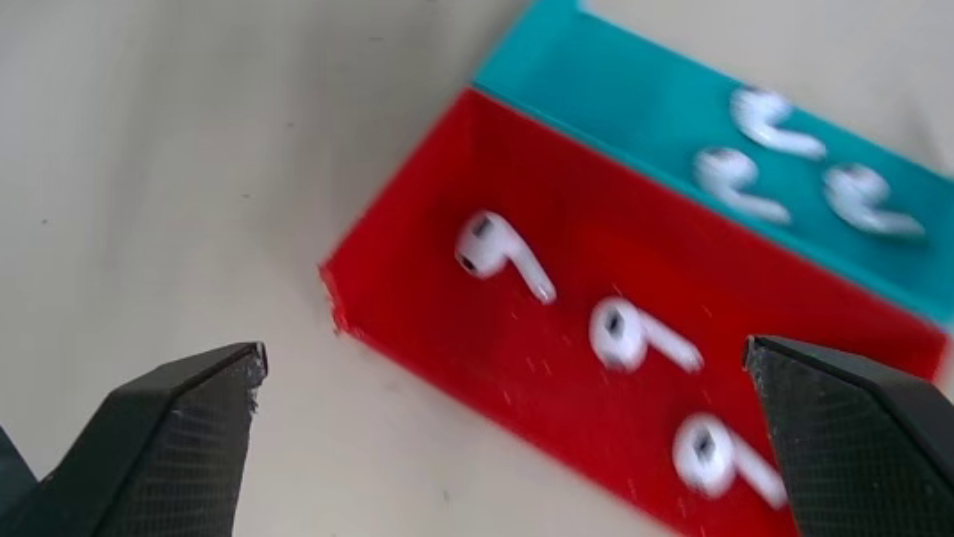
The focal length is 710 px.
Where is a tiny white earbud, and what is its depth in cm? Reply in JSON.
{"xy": [489, 243], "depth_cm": 20.7}
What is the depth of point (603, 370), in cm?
20.3
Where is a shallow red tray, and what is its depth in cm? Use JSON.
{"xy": [608, 232], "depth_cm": 22.0}
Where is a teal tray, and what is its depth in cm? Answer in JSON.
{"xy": [667, 90], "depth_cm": 24.4}
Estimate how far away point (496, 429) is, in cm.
19.9
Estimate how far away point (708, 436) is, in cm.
19.1
